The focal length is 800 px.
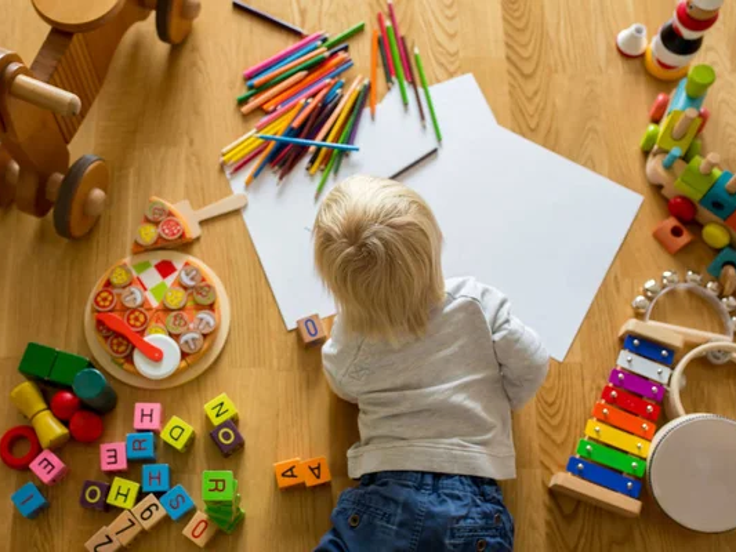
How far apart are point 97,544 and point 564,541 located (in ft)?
2.11

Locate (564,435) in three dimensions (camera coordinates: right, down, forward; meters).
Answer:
(0.29, 0.23, 1.17)

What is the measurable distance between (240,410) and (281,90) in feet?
1.72

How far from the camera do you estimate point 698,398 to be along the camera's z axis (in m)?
1.19

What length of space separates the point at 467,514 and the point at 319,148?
62 centimetres

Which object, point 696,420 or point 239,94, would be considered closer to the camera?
point 696,420

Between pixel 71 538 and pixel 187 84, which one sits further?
pixel 187 84

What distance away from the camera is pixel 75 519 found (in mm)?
1116

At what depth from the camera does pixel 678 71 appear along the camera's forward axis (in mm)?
1345

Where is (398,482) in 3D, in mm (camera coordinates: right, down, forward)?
(38, 257, 999)

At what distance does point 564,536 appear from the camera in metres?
1.12

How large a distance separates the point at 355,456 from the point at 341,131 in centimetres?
53

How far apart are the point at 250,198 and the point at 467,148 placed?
1.18ft

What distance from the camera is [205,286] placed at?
1208 mm

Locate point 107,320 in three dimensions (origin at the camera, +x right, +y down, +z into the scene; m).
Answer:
(-0.38, 0.07, 1.18)

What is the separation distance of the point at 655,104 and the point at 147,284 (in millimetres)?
866

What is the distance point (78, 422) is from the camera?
1131mm

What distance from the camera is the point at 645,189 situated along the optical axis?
4.25ft

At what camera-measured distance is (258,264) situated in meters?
1.24

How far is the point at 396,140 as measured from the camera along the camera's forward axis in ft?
4.26

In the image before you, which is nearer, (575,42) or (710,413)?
(710,413)
